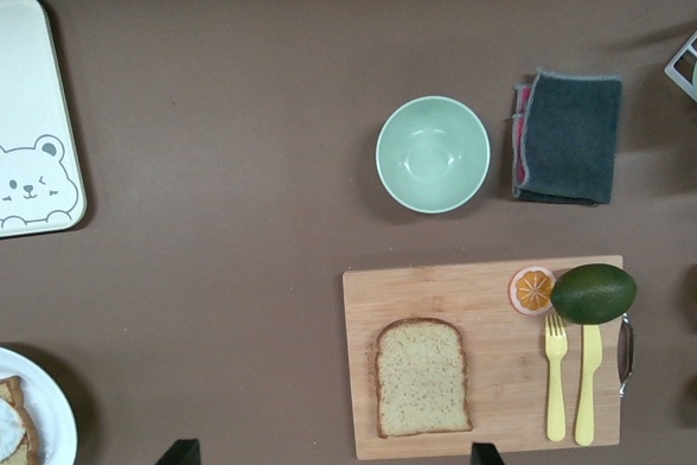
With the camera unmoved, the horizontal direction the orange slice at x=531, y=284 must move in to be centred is left.
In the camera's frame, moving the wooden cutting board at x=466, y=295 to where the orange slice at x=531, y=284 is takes 75 mm right, 14 mm up and 8 mm back.
